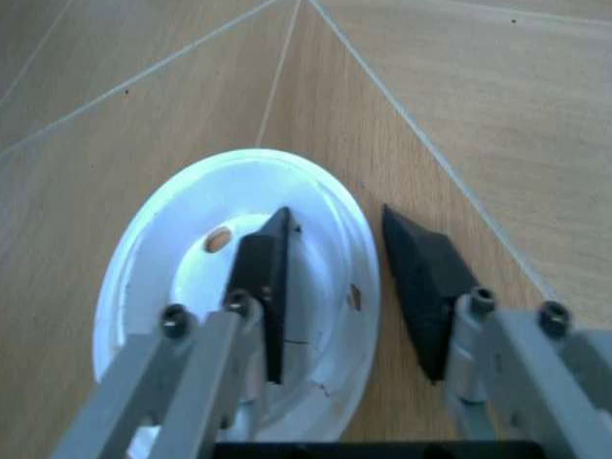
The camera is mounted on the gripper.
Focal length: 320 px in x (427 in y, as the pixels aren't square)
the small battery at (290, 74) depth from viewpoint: not found
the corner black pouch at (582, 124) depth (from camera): not in frame
white round lid (x, y): (170, 277)
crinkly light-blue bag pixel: not in the image
